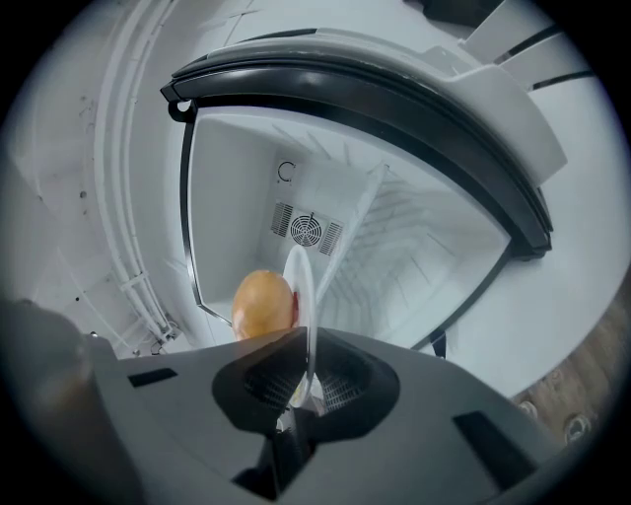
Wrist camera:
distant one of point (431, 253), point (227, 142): point (431, 253)
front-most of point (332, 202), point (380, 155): point (380, 155)
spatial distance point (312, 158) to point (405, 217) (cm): 24.9
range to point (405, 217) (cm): 30.5
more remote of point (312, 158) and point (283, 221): point (283, 221)
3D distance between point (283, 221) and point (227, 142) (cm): 22.8
